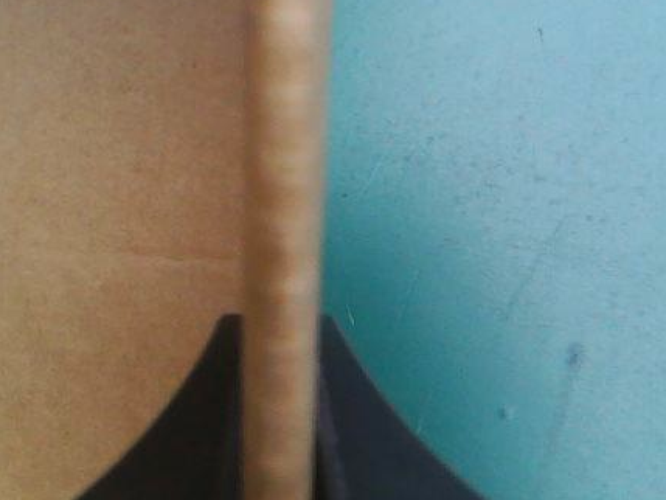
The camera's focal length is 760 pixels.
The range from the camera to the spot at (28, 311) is 166 mm.
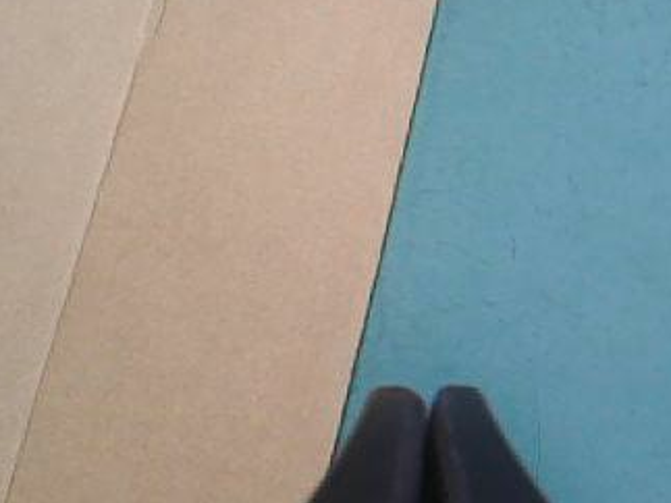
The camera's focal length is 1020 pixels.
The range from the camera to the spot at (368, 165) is 352 mm.
